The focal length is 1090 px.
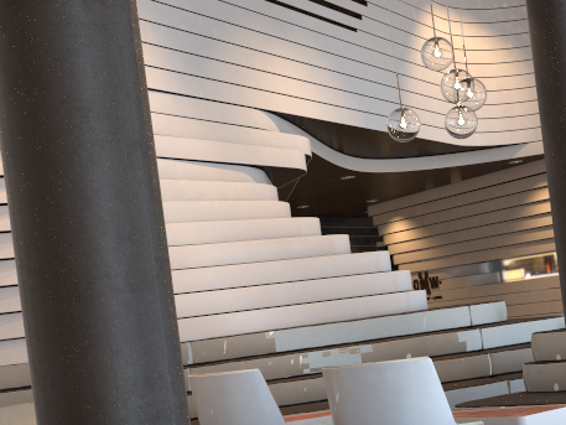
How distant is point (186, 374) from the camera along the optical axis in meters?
7.68

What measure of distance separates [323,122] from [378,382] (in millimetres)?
6705

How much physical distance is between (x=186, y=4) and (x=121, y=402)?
23.2 feet

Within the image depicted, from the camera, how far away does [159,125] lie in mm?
8775

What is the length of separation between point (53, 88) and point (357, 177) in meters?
12.1

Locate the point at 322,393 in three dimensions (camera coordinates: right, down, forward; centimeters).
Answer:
(27, 127, 759)

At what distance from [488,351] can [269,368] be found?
5.44 feet

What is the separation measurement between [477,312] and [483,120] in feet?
20.7

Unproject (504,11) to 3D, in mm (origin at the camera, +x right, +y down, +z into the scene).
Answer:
(2939, -2647, 14558)

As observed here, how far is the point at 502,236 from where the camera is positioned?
1626cm

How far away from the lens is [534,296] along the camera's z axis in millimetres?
15914

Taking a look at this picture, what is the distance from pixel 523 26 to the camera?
572 inches

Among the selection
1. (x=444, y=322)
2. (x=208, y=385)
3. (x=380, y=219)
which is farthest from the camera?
(x=380, y=219)

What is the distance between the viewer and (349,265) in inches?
346

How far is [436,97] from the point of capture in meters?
13.5

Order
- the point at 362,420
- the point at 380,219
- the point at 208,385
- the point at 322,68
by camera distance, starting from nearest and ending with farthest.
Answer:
the point at 362,420 → the point at 208,385 → the point at 322,68 → the point at 380,219

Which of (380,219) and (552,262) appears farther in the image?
(380,219)

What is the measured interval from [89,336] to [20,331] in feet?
17.2

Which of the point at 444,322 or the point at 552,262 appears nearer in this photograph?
the point at 444,322

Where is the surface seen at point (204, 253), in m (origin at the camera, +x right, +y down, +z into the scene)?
(-0.58, 0.31, 8.33)

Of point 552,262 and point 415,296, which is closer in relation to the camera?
point 415,296

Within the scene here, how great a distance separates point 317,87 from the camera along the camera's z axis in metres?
11.0

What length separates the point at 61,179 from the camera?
2.68 meters
